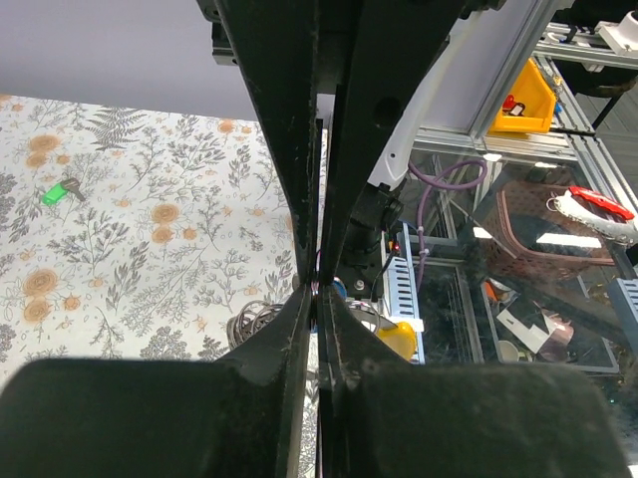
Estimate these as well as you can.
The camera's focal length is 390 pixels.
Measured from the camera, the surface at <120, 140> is 66.7 cm away.
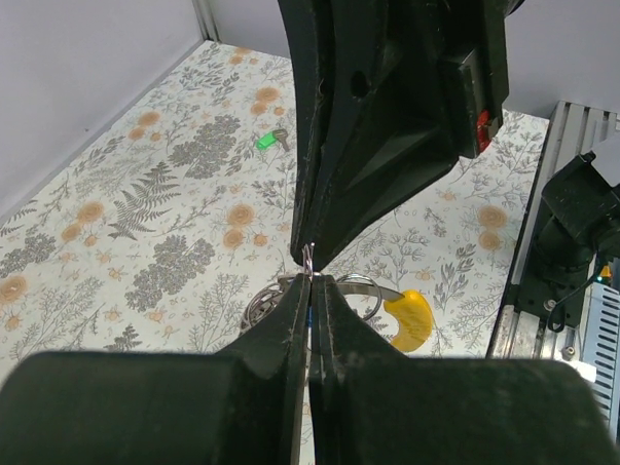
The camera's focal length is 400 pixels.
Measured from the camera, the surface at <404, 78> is 14.2 cm away.
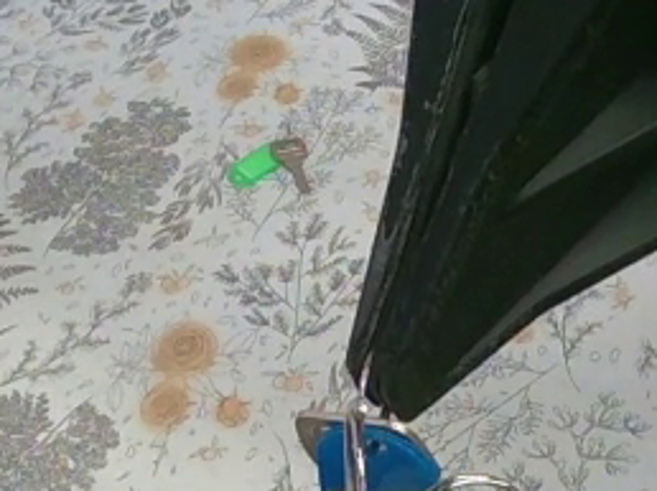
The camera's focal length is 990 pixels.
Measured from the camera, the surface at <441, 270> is 14.6 cm away.
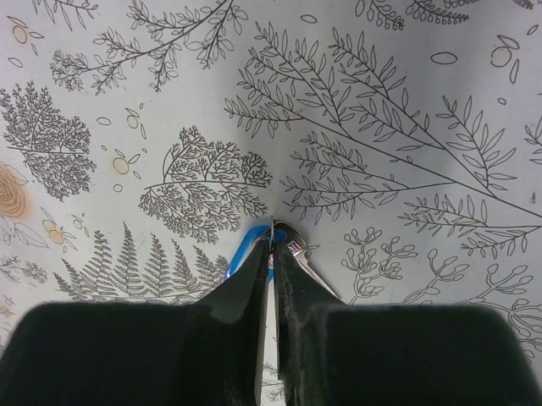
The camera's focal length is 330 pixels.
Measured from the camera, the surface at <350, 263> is 15.3 cm away.
